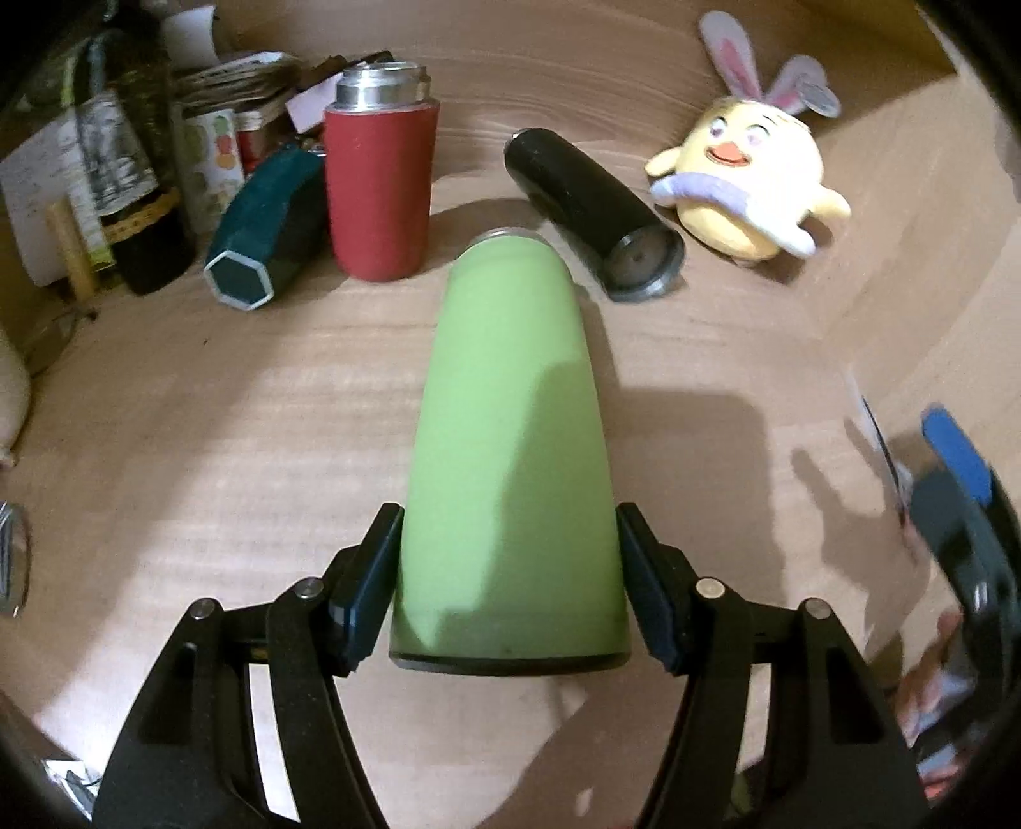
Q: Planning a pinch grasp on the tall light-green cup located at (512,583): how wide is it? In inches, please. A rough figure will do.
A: roughly 2 inches
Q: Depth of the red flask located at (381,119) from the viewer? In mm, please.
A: roughly 136 millimetres
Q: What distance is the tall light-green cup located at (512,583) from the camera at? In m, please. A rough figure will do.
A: roughly 0.08 metres
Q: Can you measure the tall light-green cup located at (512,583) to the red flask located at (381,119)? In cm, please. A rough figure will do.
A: roughly 19 centimetres
